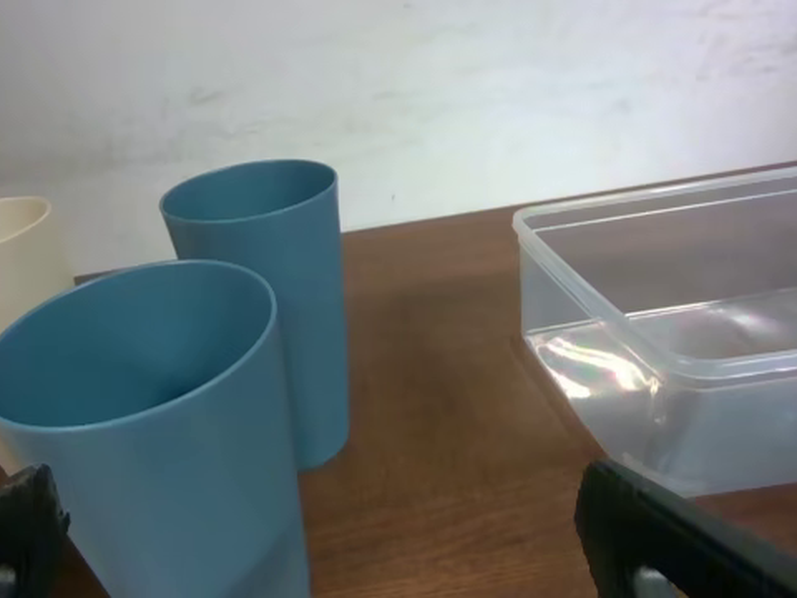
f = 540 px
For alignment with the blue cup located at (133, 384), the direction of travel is left.
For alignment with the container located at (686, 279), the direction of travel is right.
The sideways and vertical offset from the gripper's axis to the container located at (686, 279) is 27 cm right and 9 cm down.
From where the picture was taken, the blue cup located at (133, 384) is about 23 cm away.
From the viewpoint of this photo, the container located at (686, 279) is 40 cm away.
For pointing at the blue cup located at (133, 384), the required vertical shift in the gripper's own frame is down.
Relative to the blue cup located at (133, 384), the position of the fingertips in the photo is lower.
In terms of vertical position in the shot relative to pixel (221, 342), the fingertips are further down.
